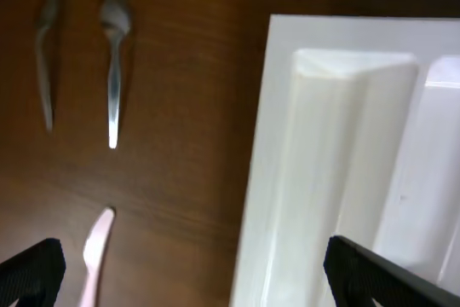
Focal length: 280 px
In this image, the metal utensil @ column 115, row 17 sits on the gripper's left.
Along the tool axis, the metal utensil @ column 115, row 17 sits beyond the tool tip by 20.6 centimetres.
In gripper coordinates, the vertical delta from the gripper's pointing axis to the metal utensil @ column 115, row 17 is 7.3 centimetres up.
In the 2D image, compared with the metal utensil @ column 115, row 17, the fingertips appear lower.
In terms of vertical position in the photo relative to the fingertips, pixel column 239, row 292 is further down.
